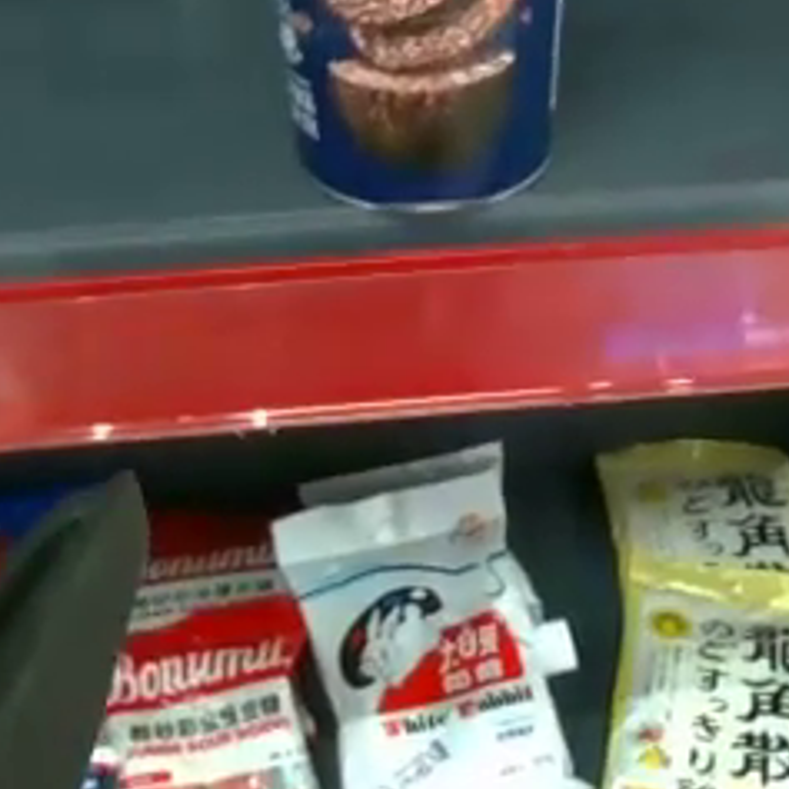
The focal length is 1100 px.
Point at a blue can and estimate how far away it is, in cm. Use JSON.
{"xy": [414, 71], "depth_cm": 23.4}
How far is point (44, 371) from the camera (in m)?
0.258
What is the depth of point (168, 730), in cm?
60.9
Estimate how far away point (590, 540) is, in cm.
72.8
